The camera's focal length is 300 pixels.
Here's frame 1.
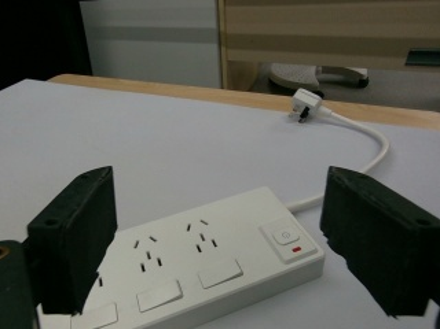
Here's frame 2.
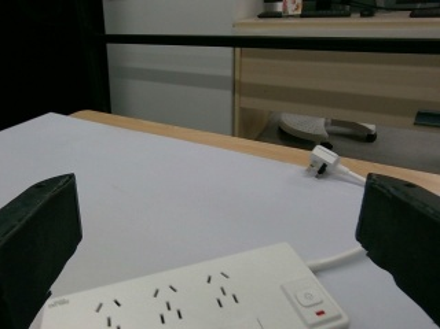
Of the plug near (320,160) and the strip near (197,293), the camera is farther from the plug.
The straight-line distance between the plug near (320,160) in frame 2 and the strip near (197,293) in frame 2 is 26.4cm.
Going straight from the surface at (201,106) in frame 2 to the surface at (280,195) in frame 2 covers 134.7cm.
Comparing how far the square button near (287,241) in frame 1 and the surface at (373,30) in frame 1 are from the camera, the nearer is the square button near (287,241) in frame 1.
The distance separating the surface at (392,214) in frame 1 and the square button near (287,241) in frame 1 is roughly 15.8cm.
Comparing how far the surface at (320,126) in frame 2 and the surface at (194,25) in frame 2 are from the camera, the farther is the surface at (320,126) in frame 2.
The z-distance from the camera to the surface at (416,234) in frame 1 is 6.9cm.
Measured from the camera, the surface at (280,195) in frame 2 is 39.1cm away.
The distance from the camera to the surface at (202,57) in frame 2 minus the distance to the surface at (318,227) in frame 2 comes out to 121.0cm.
